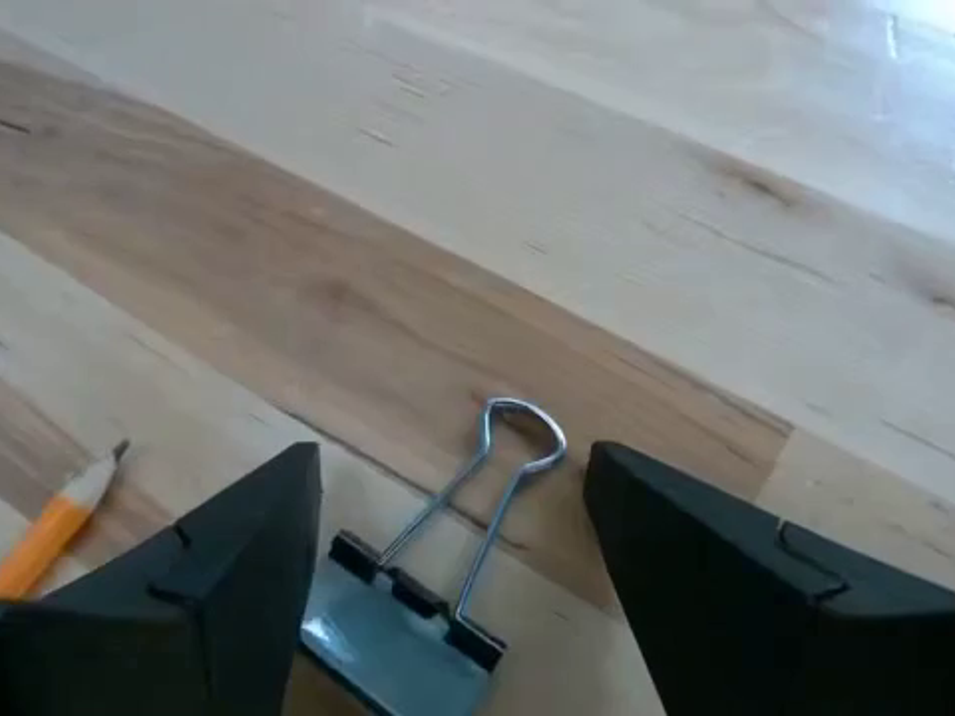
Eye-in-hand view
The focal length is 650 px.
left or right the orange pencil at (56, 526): Left
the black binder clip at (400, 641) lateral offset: Left by 1.1 cm
